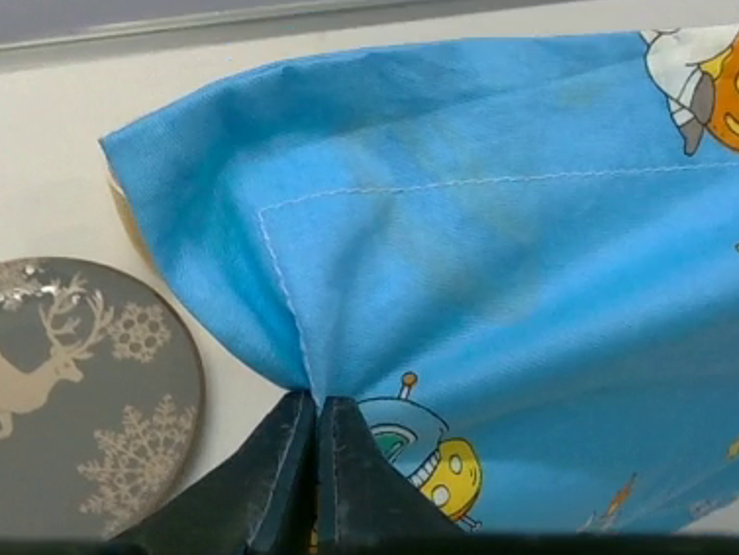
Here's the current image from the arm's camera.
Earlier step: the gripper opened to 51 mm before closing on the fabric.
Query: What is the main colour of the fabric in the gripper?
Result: The fabric is mainly bright blue.
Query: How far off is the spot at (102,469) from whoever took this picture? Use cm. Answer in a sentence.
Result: From the lens, the spot at (102,469) is about 45.0 centimetres away.
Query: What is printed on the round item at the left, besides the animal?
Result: Pale snowflakes
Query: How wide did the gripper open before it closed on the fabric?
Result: 51 mm
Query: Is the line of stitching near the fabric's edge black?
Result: No, the stitching is a pale, whitish colour.
